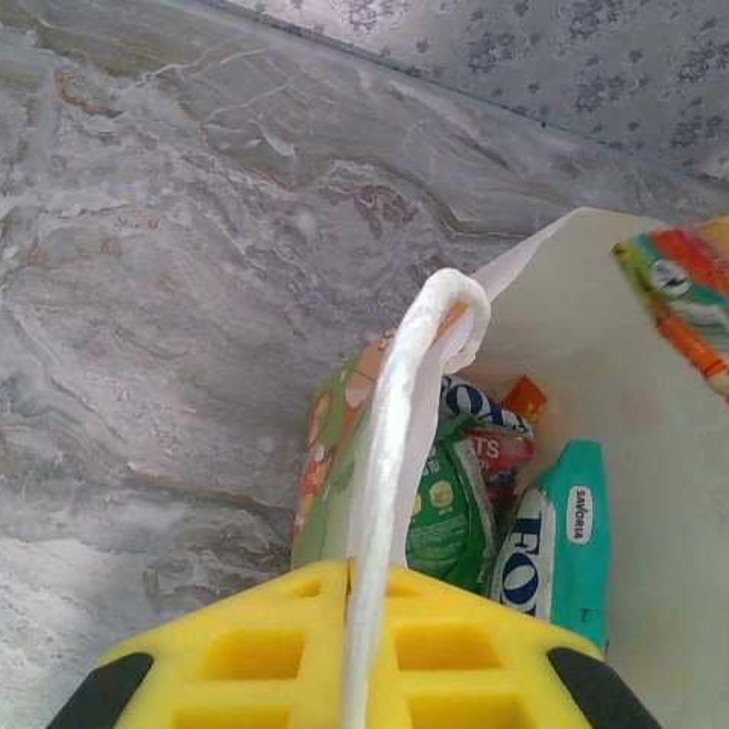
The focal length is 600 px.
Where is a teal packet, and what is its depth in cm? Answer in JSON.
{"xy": [550, 573], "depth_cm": 24.7}
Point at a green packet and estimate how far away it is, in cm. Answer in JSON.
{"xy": [453, 547], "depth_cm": 26.8}
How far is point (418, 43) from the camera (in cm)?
52.3
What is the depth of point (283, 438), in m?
0.396
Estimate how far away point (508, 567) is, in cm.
26.5
